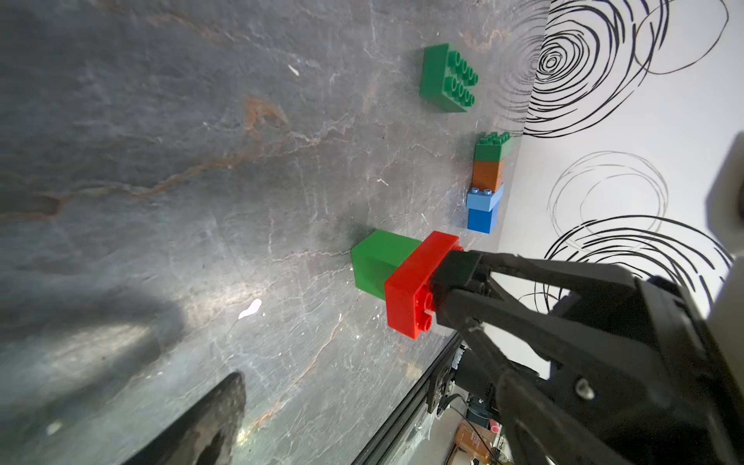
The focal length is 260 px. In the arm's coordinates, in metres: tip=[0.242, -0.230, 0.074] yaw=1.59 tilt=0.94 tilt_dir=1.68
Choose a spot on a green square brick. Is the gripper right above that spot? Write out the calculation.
Green square brick: at (494, 146)
Where the gripper would land: (264, 311)
Offset right in the picture: about 0.313 m
Offset up in the picture: about 0.054 m
Picture right, in the arm's axes = (cos(yaw), sin(yaw)) = (cos(1.59), sin(1.59)) = (-0.019, 1.000)
Picture up, in the arm's axes = (-sin(yaw), cos(yaw)) = (-1.000, -0.019)
Move = offset right * picture right + offset up * picture up = 0.313 * (-0.019, 1.000) + 0.054 * (-1.000, -0.019) = (-0.060, 0.312) m
Goal = tip + move = (0.242, -0.230) + (-0.060, 0.312) = (0.182, 0.082) m
Distance to move = sqrt((-0.060)^2 + 0.312^2) = 0.318 m
Lined up (within 0.02 m)? 0.318 >= 0.02, so no
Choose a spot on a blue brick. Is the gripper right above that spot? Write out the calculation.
Blue brick: at (481, 200)
Where the gripper would land: (264, 311)
Offset right in the picture: about 0.303 m
Offset up in the picture: about -0.011 m (as if seen from straight overhead; perspective puts the point's pixel above the landing spot)
Picture right, in the arm's axes = (cos(yaw), sin(yaw)) = (cos(1.59), sin(1.59)) = (-0.019, 1.000)
Picture up, in the arm's axes = (-sin(yaw), cos(yaw)) = (-1.000, -0.019)
Move = offset right * picture right + offset up * picture up = 0.303 * (-0.019, 1.000) + (-0.011) * (-1.000, -0.019) = (0.005, 0.303) m
Goal = tip + move = (0.242, -0.230) + (0.005, 0.303) = (0.247, 0.073) m
Distance to move = sqrt(0.005^2 + 0.303^2) = 0.303 m
Lined up (within 0.02 m)? 0.303 >= 0.02, so no
